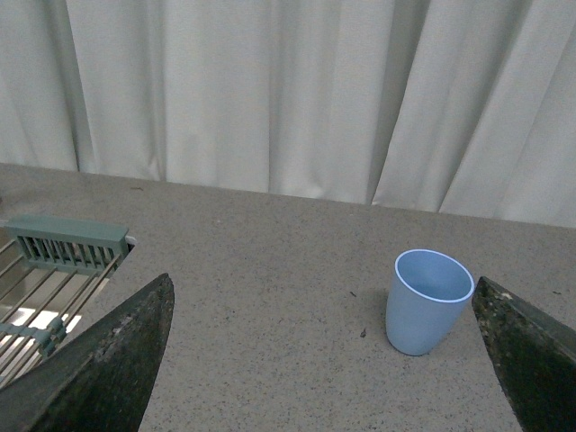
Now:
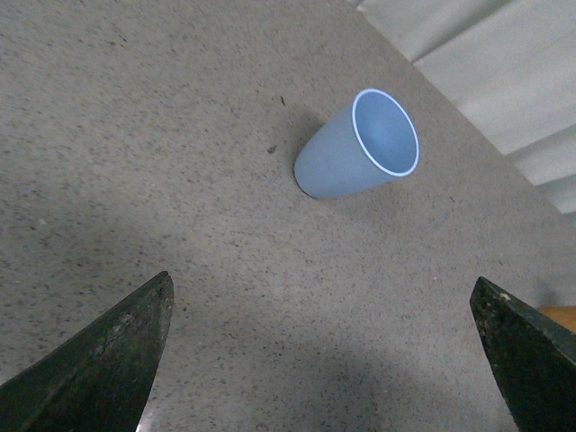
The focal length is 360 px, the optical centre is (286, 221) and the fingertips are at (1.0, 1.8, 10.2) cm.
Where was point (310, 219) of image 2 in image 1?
[426, 375]
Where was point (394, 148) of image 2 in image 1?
[451, 281]
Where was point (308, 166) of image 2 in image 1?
[395, 332]
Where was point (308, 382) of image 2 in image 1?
out of view
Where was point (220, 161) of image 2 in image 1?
[328, 362]
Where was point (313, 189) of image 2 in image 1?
[412, 348]
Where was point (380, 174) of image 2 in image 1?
[448, 306]
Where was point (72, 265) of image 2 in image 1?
out of view
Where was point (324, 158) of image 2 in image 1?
[401, 319]
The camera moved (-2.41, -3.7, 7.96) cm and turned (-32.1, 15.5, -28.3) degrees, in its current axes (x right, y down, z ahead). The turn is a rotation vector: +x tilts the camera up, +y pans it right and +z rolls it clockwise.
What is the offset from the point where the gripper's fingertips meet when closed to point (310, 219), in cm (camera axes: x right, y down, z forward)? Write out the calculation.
Same point in image 1: (426, 375)
Lens distortion: small, but there's too little parallax to triangulate reliably
Depth by eye ≈ 36.1 cm
Right of the camera = (x − centre x) × depth ÷ focal length = (310 − 286) × 36.1 ÷ 360 = 2.4 cm
Down from the camera = (y − centre y) × depth ÷ focal length = (219 − 221) × 36.1 ÷ 360 = -0.2 cm
Offset = (right, down, depth) − fingertips = (2.4, -0.2, 36.1) − (1.0, 1.8, 10.2) = (1.4, -2.0, 25.9) cm
Between the fingers? no
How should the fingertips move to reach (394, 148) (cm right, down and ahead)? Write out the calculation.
Same point in image 1: (451, 281)
Lens distortion: small
With the camera's turn undone = (451, 281) rotated by (32.1, -15.5, 28.3) degrees = (351, 128)
Disparity in x = 351 − 394 = -43 px
Pixels from centre = 351 − 286 = 65 px
Depth = (focal length × move right − pixels from centre × move ahead) ÷ disparity = (360 × (-2.41) − 65 × 7.96) ÷ (-43) = (-867.6 − 517.4) ÷ (-43) = -1385 ÷ (-43) = 32.2 cm
Right of the camera = (x − centre x) × depth ÷ focal length = (394 − 286) × 32.2 ÷ 360 = 9.7 cm
Down from the camera = (y − centre y) × depth ÷ focal length = (148 − 221) × 32.2 ÷ 360 = -6.5 cm
Offset = (right, down, depth) − fingertips = (9.7, -6.5, 32.2) − (1.0, 1.8, 10.2) = (8.7, -8.3, 22.0) cm
Between the fingers? no
